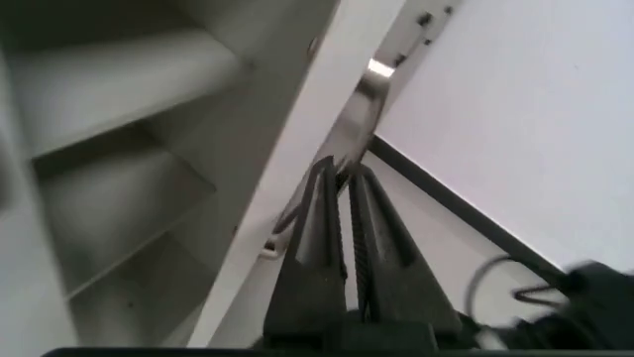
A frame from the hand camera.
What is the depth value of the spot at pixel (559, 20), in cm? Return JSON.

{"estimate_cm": 68.5}

